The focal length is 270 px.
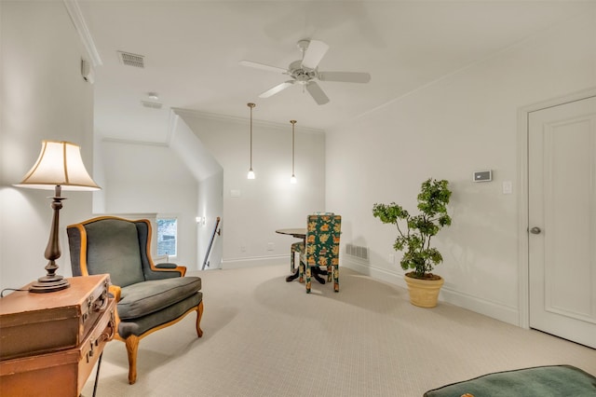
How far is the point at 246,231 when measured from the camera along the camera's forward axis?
502 cm

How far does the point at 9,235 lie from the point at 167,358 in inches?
50.8

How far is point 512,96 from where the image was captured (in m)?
2.69

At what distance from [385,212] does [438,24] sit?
191cm

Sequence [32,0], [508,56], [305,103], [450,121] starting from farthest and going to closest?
[305,103] > [450,121] > [508,56] > [32,0]

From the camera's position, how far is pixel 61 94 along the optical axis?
2152mm

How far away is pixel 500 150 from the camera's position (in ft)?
9.14

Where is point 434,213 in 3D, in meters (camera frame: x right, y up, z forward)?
(1.53, -0.17, 3.08)

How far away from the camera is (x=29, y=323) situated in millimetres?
904

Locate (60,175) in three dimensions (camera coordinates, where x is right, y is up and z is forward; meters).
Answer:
(-1.10, 0.11, 1.26)

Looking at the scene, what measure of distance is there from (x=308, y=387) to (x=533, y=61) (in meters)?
3.34

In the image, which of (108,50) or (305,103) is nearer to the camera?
(108,50)

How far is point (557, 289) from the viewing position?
2.39 metres

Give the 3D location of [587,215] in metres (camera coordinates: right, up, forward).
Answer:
(2.35, -0.14, 2.22)

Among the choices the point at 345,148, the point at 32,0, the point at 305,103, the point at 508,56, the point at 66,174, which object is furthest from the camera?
the point at 345,148

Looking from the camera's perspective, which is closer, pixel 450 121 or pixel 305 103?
pixel 450 121

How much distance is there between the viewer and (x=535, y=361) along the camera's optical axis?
6.62 feet

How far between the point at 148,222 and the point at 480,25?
3.42 metres

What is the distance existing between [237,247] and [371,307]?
2.68 m

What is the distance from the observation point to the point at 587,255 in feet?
7.32

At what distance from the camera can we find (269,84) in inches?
140

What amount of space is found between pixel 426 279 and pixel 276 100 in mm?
3128
